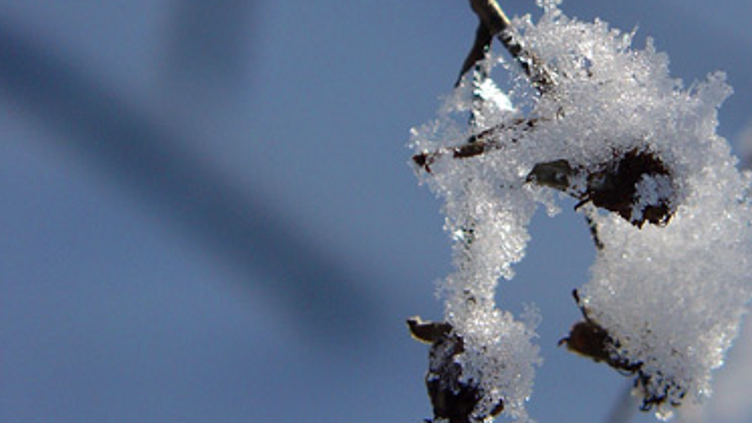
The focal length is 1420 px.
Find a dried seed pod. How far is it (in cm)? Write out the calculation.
Location: (615, 186)
Endpoints: (531, 172), (676, 194)
Span in the image = sqrt((676 - 531)^2 + (194 - 172)^2) = 147 px
Real span: about 1.0 cm
Distance = focal length * real span / span in the image = 1420 * 1.0 / 147 = 9.7 cm
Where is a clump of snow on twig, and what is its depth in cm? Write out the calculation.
Location: (623, 196)
Endpoints: (519, 19), (668, 413)
Span in the image = sqrt((668 - 519)^2 + (413 - 19)^2) = 421 px
Real span: about 3.0 cm
Distance = focal length * real span / span in the image = 1420 * 3.0 / 421 = 10.1 cm
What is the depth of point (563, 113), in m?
0.098
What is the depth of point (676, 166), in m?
0.098
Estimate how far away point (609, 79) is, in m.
0.101
